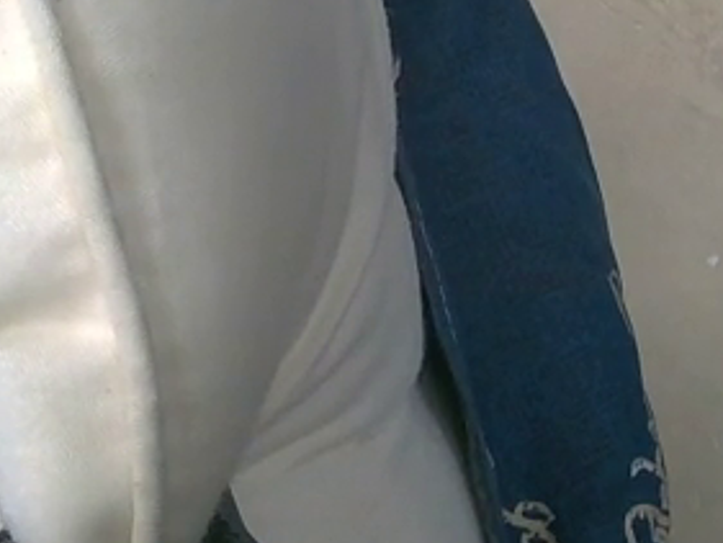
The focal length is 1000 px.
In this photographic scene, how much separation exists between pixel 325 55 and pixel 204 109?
2.7cm

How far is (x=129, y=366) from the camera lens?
85 mm

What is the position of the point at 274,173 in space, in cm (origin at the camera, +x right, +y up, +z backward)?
(-0.9, 1.0, -10.2)

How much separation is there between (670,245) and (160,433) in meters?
0.510

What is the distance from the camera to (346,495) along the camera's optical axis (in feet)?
0.539

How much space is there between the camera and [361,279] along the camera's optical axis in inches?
5.88

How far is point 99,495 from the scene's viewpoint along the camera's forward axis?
8.6cm

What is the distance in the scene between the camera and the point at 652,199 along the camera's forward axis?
574 millimetres

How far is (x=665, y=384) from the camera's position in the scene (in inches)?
21.33

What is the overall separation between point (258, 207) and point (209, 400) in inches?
0.78

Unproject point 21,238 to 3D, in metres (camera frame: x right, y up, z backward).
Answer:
(-0.029, 0.003, -0.084)

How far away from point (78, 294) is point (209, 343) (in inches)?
0.55

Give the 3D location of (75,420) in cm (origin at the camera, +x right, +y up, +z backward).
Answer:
(-2.5, -1.3, -8.5)

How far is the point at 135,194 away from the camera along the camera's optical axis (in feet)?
0.282

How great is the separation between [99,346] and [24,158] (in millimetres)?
17

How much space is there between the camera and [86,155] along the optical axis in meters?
0.083

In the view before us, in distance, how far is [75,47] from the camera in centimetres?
8.3
